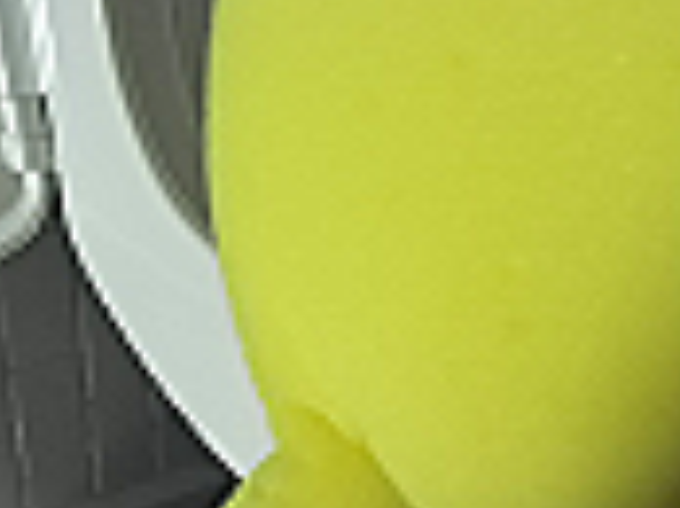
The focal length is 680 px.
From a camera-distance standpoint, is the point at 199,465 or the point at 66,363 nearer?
the point at 66,363

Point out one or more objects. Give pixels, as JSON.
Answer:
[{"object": "sponge", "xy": [574, 175]}]

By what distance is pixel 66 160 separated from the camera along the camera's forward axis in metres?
0.34

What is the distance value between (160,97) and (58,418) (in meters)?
0.63

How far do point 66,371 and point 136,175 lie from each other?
56.6 cm

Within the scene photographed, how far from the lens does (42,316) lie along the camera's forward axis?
74.3cm

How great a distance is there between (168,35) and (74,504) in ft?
2.49

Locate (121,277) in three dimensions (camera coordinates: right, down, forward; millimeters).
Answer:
(-103, 11, 330)

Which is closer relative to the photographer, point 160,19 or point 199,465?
point 160,19

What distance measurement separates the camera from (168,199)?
28.7cm

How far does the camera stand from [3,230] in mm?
364

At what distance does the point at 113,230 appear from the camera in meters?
0.33

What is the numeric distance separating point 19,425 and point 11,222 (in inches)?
19.85

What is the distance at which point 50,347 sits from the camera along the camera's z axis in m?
0.77

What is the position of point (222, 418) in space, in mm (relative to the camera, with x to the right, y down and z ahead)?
(-46, 65, 279)

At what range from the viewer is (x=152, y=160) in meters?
0.29

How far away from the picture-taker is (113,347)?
82.3cm
